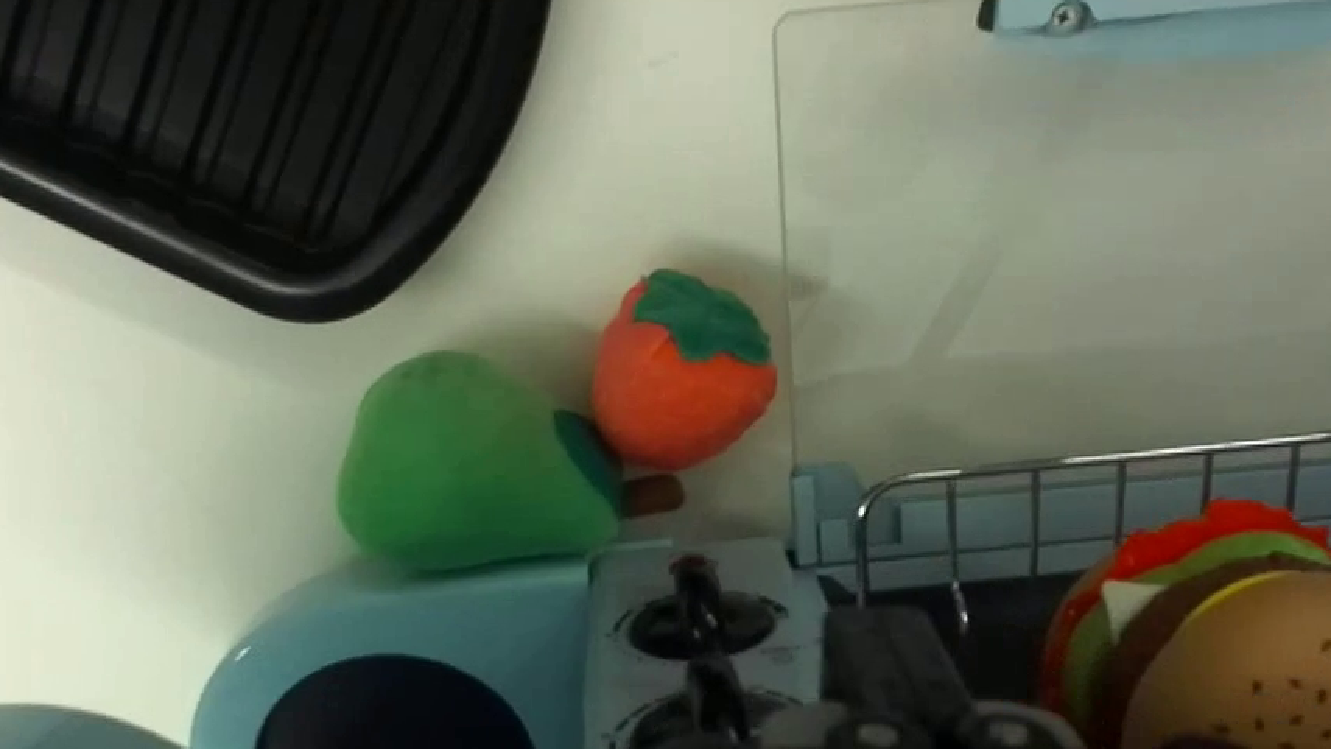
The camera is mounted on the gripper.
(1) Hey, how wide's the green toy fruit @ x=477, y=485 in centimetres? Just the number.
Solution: 7.7
